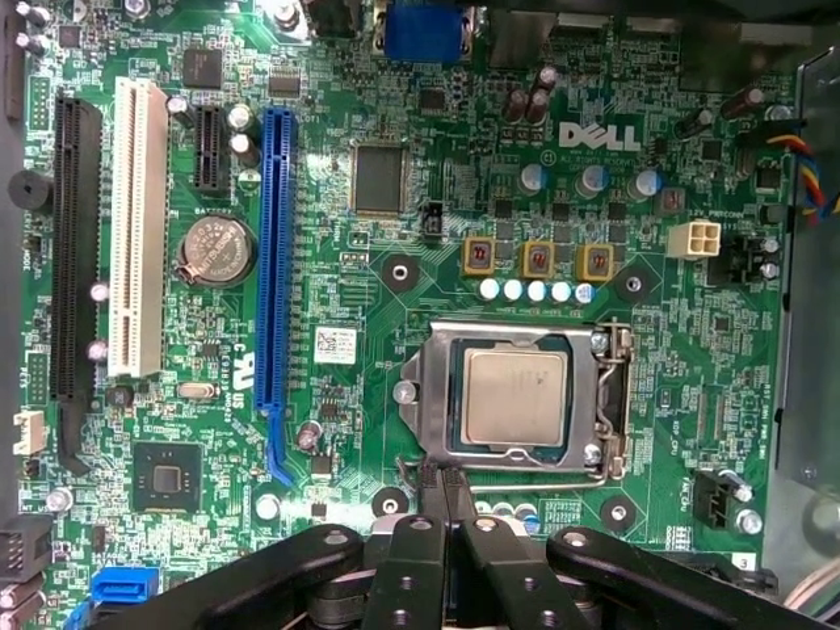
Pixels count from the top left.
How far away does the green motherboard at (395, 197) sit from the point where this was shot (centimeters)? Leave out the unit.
16
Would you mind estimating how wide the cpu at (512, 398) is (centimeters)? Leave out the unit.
3
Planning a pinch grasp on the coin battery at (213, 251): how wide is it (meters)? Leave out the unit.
0.02
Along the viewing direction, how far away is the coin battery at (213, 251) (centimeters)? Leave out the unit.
16
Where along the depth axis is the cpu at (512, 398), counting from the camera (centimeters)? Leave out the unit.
16
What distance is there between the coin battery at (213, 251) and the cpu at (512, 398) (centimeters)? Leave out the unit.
10
